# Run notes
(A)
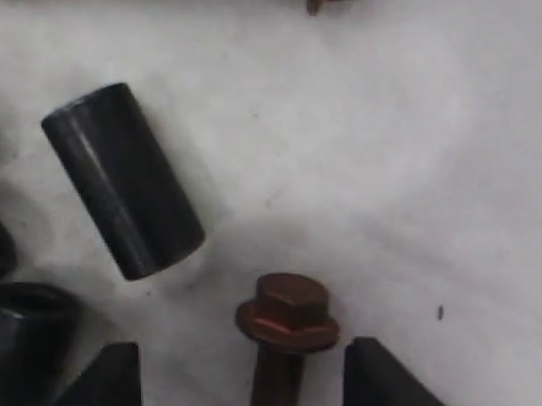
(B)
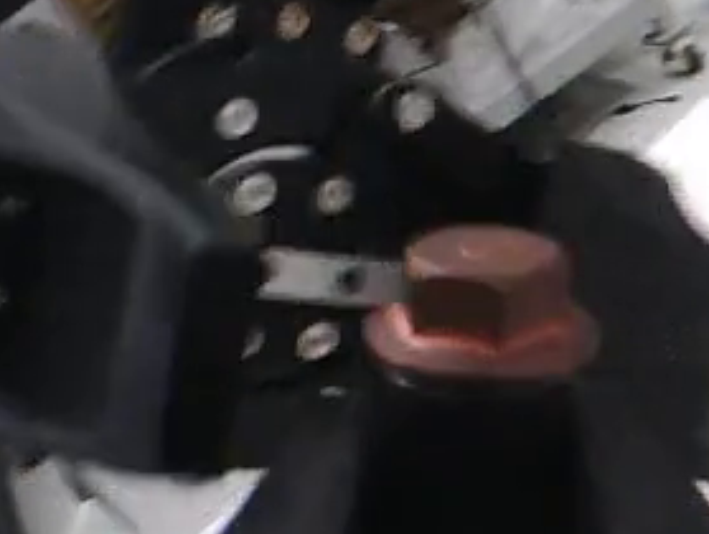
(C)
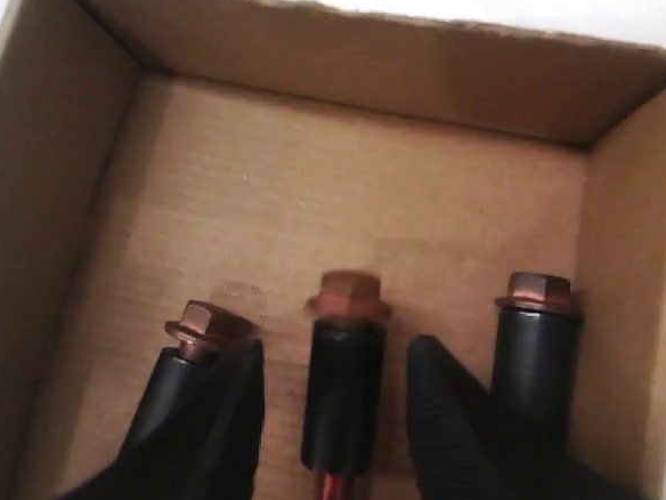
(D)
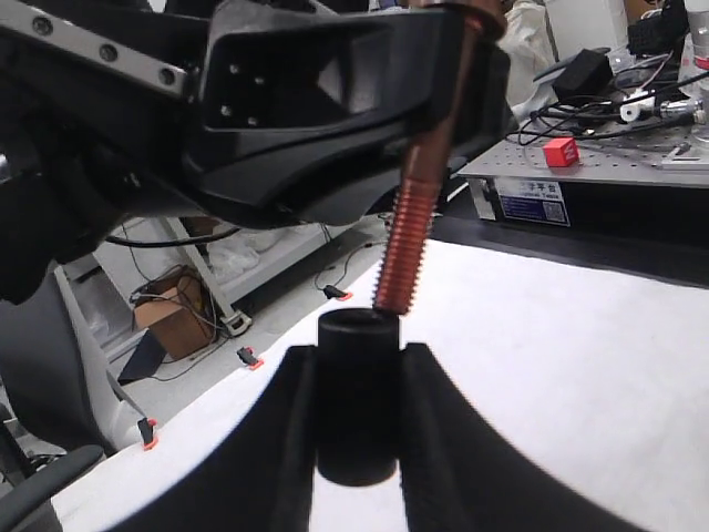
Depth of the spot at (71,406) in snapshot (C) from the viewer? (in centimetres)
14.1 centimetres
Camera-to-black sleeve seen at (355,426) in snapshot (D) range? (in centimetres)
10.7 centimetres
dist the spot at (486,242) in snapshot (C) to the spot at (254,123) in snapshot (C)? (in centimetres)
6.8 centimetres
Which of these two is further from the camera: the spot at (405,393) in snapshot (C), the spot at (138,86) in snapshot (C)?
The spot at (138,86) in snapshot (C)
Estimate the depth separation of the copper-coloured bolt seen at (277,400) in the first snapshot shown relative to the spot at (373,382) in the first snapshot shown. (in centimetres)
2.7 centimetres
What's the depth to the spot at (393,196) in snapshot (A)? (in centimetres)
13.1 centimetres
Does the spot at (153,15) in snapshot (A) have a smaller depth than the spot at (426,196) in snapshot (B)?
Yes
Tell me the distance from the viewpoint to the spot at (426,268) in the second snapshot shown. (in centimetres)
10.5 centimetres
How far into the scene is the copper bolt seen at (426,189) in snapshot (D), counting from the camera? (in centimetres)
12.1 centimetres
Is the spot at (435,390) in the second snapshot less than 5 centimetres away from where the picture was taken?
No
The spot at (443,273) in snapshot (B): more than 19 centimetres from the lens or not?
No
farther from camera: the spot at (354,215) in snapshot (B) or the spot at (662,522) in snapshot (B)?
The spot at (354,215) in snapshot (B)
